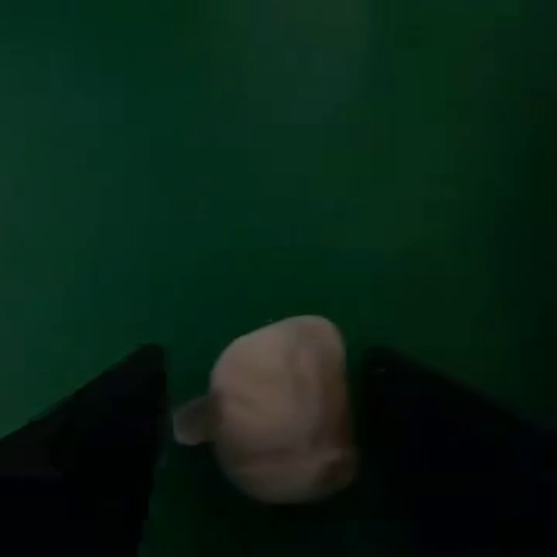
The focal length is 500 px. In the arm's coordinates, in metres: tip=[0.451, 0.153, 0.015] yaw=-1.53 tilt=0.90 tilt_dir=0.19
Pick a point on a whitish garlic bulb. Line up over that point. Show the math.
Whitish garlic bulb: pixel (279, 406)
Where the gripper would land: (272, 369)
Gap right in the image: about 0.003 m
Gap up in the image: about -0.012 m
Image right, in the arm's axes = (cos(yaw), sin(yaw)) = (cos(-1.53), sin(-1.53)) = (0.041, -0.999)
Image up, in the arm's axes = (-sin(yaw), cos(yaw)) = (0.999, 0.041)
Move = gap right * image right + gap up * image up = 0.003 * (0.041, -0.999) + (-0.012) * (0.999, 0.041) = (-0.012, -0.003) m
Goal = tip + move = (0.451, 0.153) + (-0.012, -0.003) = (0.439, 0.150) m
Distance to move = sqrt((-0.012)^2 + (-0.003)^2) = 0.012 m
Lined up to begin with (within 0.02 m)? 0.012 < 0.02, so yes
